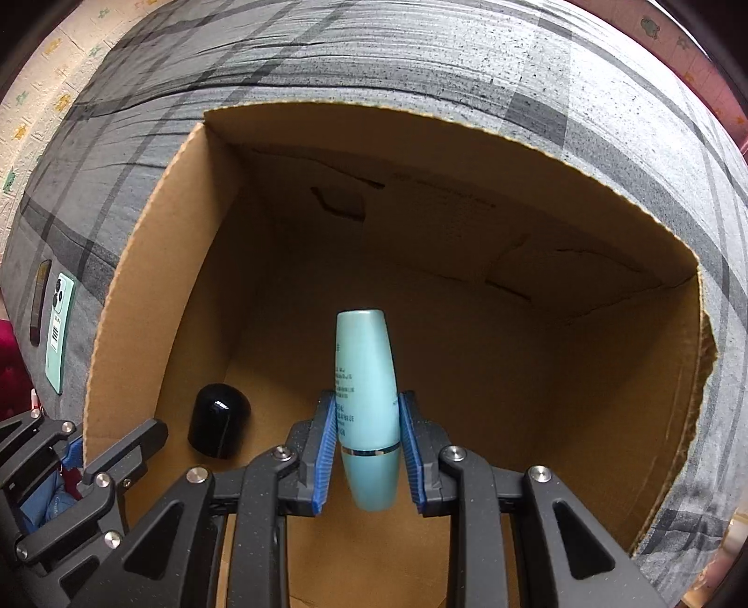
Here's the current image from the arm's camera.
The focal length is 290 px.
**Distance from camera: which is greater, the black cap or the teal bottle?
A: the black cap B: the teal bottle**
A

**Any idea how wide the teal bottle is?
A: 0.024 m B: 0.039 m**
A

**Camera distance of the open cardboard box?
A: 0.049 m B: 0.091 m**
B

